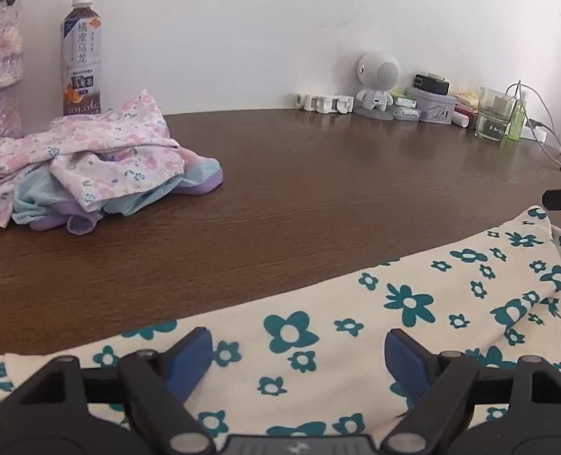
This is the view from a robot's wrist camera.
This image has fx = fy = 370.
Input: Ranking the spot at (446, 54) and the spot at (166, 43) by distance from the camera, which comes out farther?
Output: The spot at (446, 54), it's more distant.
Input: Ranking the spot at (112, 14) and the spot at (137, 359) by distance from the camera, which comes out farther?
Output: The spot at (112, 14), it's more distant.
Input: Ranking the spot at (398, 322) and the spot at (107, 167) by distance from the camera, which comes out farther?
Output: The spot at (107, 167), it's more distant.
